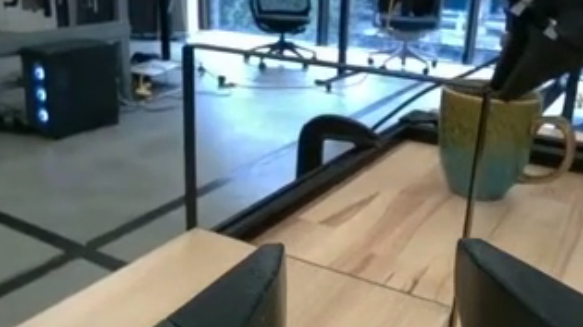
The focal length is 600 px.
Question: For this image, determine the depth of point (285,4). Give it in m.
Answer: 4.81 m from the camera.

Question: What's the depth of point (139,285) in this frame? Give it in m.
Answer: 0.36 m or so.

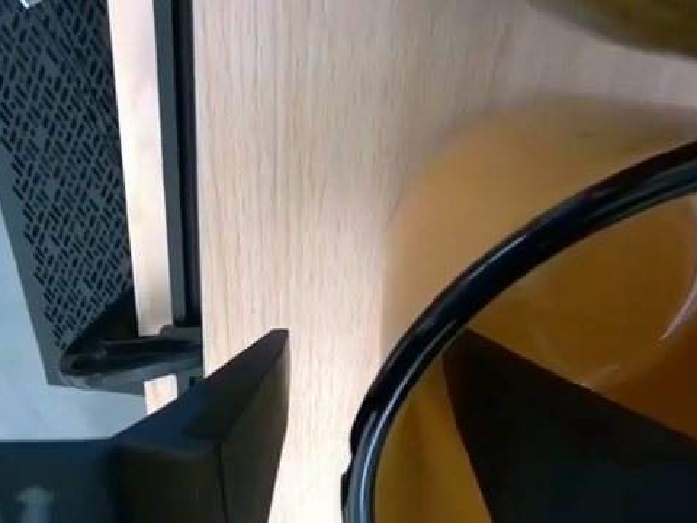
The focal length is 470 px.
Question: For this image, determine the depth of point (177,79). Give it in m.
Answer: 0.17 m from the camera.

Question: What's the depth of point (164,456) in this frame? Give it in m.
Answer: 0.04 m or so.

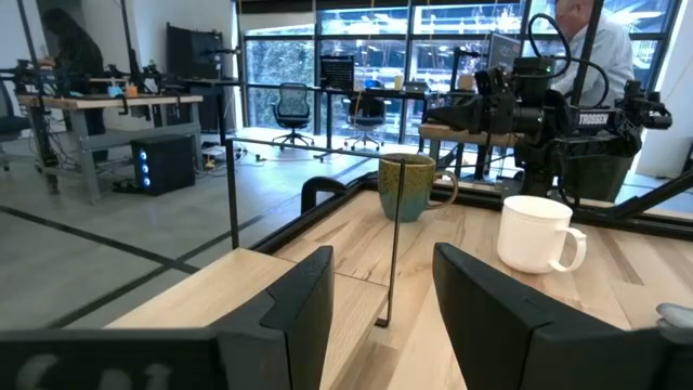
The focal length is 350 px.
Question: For this image, determine the depth of point (140,47). Give it in m.
Answer: 3.67 m from the camera.

Question: What's the depth of point (273,62) in this frame? Give it in m.
Answer: 4.94 m or so.

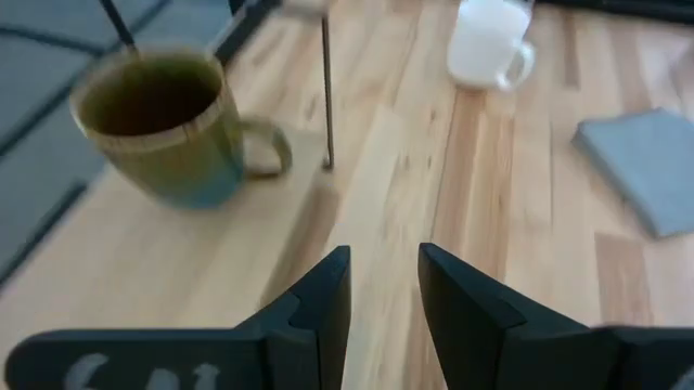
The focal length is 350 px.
Question: For this image, determine the depth of point (41,172). Give it in m.
Answer: 1.40 m from the camera.

Question: What's the depth of point (86,306) in this frame? Give it in m.
Answer: 0.27 m or so.

